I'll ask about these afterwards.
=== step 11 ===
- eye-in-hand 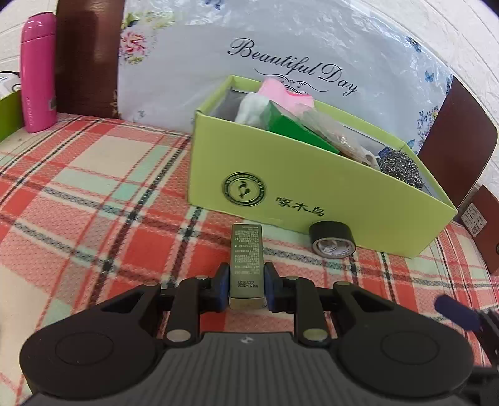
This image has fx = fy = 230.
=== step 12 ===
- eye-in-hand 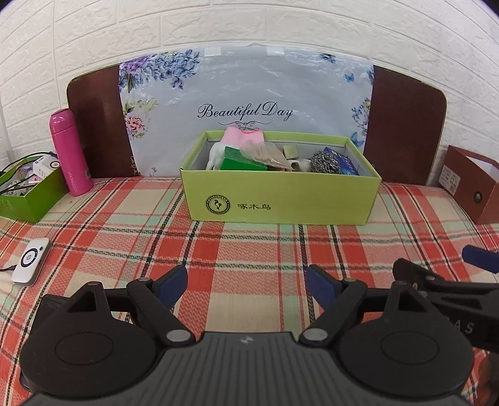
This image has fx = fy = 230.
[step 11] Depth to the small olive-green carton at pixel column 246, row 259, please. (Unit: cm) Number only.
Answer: 14.9
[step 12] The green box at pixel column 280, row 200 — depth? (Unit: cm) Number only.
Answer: 31.6
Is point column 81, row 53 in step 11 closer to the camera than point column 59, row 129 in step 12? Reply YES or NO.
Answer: YES
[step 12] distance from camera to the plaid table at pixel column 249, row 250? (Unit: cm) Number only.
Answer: 30.6
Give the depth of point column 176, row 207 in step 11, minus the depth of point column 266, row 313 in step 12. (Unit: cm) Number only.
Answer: -3.2
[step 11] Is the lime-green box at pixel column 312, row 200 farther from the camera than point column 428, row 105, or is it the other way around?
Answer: point column 428, row 105
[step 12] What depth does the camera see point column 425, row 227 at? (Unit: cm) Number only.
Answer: 32.7
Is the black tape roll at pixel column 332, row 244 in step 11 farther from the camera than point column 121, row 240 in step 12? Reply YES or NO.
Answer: NO
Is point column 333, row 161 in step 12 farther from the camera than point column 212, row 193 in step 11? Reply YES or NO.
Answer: YES
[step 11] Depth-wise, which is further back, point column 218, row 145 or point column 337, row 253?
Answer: point column 337, row 253
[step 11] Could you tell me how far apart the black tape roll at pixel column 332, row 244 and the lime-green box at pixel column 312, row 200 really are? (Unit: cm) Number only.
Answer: 4.7
